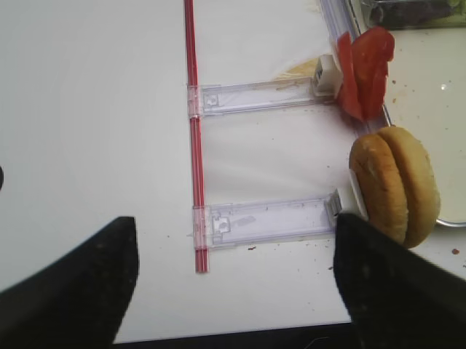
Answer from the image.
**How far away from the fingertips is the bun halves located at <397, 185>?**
Approximately 6.1 inches.

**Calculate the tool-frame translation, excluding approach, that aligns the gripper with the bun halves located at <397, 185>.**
Right: 4.2 inches / down: 1.3 inches.

